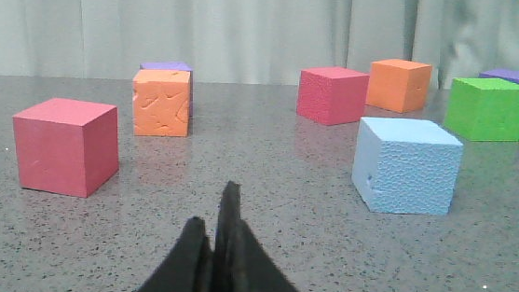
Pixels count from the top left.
which of the green cube located at (483, 112) and the dull red cube located at (66, 137) does the camera see from farther away
A: the green cube
B: the dull red cube
A
Is the blue block located at (408, 159) more than 6.1 inches wide, edge to edge?
A: No
B: Yes
A
Give the depth of the blue block located at (408, 159) relative to the camera.
A: 7.2 inches
B: 13.5 inches
C: 25.1 inches
B
Width of the dull red cube located at (66, 137) please.
A: 0.7 inches
B: 0.3 inches
C: 1.5 inches
D: 3.2 inches
D
